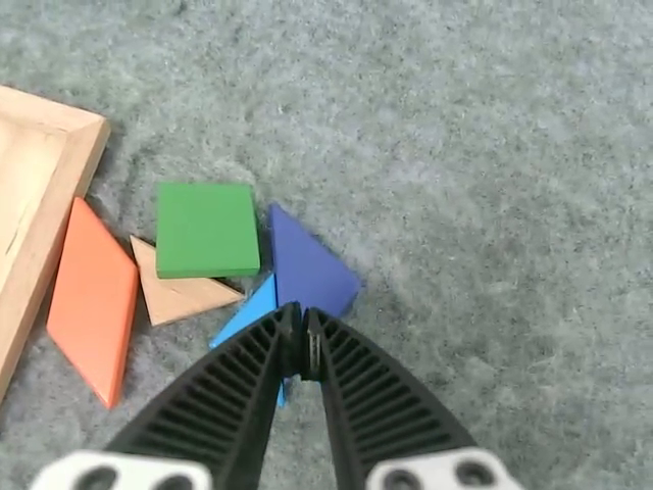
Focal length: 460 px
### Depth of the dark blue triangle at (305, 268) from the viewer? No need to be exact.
It's roughly 0.17 m from the lens.

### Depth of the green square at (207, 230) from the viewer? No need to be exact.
It's roughly 0.17 m from the lens.

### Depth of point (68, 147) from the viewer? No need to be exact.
It's roughly 0.17 m from the lens.

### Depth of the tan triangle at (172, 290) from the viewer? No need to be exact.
It's roughly 0.16 m from the lens.

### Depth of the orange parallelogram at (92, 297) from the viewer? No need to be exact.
It's roughly 0.16 m from the lens.

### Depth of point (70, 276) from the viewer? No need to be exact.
It's roughly 0.16 m from the lens.

